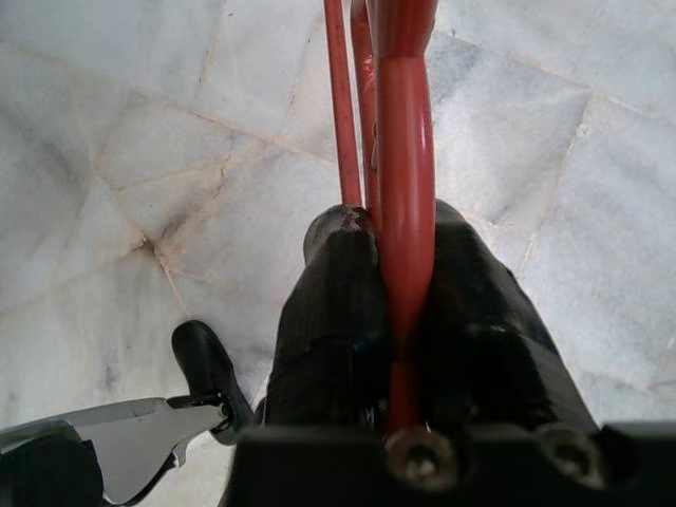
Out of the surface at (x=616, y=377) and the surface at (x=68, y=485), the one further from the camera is the surface at (x=616, y=377).
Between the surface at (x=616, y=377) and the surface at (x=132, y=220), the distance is 78.7 cm.
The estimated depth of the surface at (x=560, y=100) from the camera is 65.9 cm.
